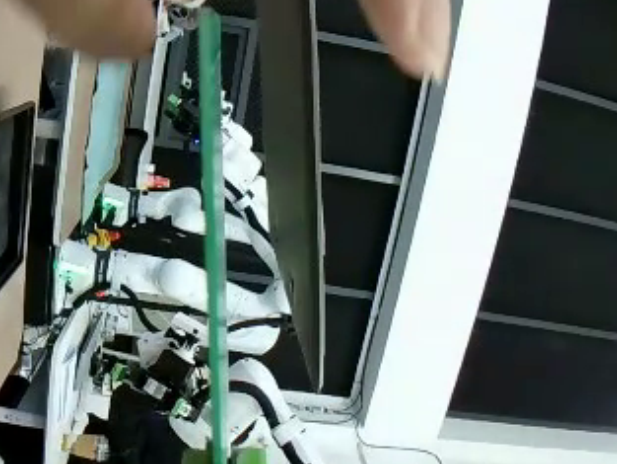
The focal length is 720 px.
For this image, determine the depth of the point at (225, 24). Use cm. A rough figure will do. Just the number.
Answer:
462
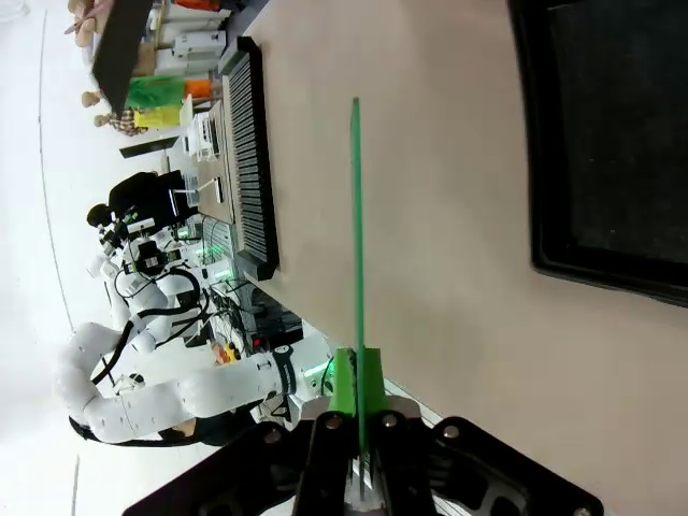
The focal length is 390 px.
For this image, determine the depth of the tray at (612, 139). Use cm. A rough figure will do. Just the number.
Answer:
18
